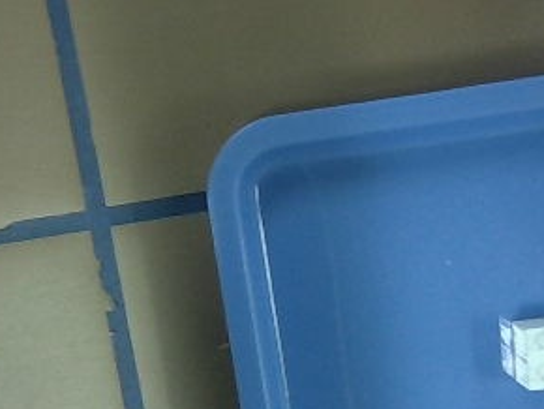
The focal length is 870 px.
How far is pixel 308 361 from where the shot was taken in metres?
0.443

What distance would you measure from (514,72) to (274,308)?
168mm

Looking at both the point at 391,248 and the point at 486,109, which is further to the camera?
the point at 391,248

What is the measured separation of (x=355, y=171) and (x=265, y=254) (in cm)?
6.1

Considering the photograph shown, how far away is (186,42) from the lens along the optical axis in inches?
16.78

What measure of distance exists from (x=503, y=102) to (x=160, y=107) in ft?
0.533

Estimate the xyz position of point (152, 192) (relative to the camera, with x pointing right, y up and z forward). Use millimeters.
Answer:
(-59, 6, 430)

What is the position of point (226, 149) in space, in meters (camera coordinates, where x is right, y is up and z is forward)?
(-0.021, 0.025, 0.398)

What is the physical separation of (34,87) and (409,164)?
0.188 meters

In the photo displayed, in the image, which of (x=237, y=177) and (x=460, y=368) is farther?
(x=460, y=368)

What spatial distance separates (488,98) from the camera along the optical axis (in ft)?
1.349

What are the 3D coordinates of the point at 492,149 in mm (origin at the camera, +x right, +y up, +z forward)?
(111, 27, 444)

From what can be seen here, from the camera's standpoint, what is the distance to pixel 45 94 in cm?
42.1

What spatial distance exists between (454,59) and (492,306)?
0.127 metres

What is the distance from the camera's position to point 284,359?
1.446 ft

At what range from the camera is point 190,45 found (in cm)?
42.6

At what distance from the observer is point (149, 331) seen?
43.5 centimetres

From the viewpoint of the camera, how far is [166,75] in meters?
0.426

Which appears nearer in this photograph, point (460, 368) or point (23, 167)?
point (23, 167)

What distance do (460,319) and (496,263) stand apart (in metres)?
0.034

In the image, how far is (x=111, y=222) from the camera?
429mm
